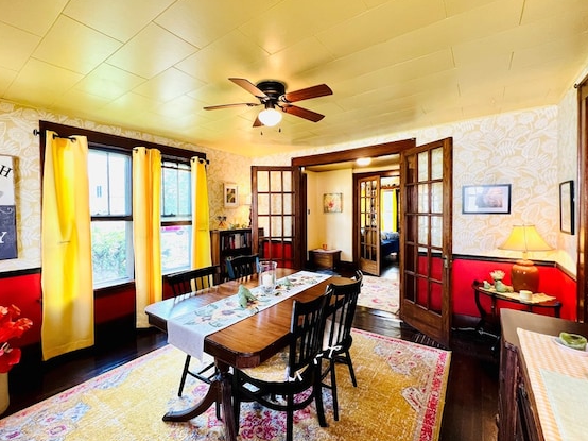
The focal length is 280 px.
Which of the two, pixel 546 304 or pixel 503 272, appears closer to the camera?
pixel 546 304

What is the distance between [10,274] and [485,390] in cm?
417

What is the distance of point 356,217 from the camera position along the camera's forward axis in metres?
6.62

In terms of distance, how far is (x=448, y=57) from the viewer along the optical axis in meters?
1.92

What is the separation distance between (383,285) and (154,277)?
387cm

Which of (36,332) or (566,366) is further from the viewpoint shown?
(36,332)

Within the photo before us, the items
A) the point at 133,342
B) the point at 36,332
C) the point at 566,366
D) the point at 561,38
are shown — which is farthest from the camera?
the point at 133,342

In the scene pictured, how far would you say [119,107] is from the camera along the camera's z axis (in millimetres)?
2575

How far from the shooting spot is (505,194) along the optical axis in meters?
3.20

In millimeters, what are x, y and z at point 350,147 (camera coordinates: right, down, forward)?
(835, -1111, 4237)

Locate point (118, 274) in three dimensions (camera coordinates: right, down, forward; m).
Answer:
(-2.18, 0.66, 3.30)

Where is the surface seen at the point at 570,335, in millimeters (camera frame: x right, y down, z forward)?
(1234, 513, 1350)

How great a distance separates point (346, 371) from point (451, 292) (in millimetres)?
1377

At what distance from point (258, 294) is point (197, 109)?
1.90m

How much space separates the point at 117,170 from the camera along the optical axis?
10.7ft

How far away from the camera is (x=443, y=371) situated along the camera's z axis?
2566 millimetres

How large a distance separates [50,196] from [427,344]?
13.4 ft

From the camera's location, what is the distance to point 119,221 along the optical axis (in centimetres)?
325

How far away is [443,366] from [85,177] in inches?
156

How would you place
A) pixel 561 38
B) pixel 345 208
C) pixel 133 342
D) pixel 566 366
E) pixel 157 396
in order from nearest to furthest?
pixel 566 366
pixel 561 38
pixel 157 396
pixel 133 342
pixel 345 208

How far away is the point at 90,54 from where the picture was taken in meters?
1.68

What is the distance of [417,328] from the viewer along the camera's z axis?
337 centimetres

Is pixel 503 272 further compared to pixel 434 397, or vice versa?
pixel 503 272
